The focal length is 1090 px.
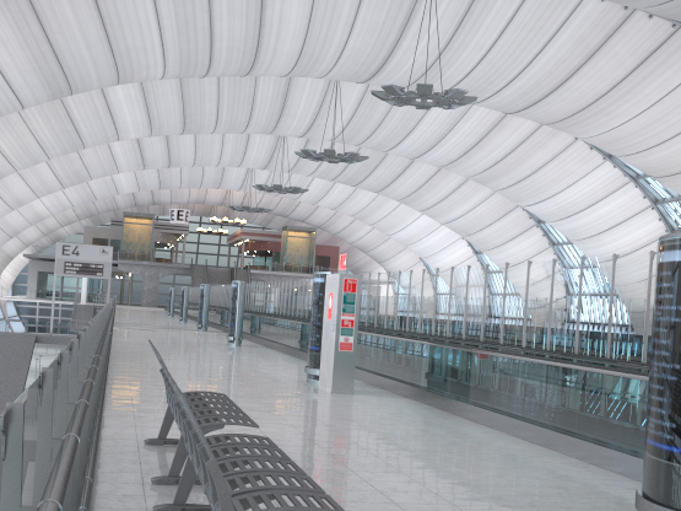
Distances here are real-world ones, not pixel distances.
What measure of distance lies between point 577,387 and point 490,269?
24.6 ft

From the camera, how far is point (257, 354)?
27.2m

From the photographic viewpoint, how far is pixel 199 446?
190 inches

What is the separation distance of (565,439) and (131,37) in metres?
36.1

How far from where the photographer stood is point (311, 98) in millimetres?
62657

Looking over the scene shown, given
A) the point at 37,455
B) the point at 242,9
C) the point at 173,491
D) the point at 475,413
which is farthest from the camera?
the point at 242,9

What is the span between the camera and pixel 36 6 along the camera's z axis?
4067 cm

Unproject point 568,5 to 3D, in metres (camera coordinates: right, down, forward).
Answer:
(9.07, -9.90, 43.41)

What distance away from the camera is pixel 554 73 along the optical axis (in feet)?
155

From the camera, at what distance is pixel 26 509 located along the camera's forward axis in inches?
79.2

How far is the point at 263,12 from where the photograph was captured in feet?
143

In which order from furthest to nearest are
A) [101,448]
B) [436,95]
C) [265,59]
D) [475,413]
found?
[265,59]
[436,95]
[475,413]
[101,448]

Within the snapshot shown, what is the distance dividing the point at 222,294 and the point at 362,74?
19.7m

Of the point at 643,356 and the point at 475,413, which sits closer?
the point at 643,356

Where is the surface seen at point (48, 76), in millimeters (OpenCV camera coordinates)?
(-11825, -7217, 44650)

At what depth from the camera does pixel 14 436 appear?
2010mm

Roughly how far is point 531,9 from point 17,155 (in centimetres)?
3215

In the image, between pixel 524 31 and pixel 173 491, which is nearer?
pixel 173 491

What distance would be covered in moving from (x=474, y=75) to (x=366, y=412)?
36.5m

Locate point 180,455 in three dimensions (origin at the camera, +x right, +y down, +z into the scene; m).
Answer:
(-1.10, 1.38, 7.48)

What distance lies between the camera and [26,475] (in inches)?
104

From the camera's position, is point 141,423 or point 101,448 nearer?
point 101,448

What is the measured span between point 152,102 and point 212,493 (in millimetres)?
58347
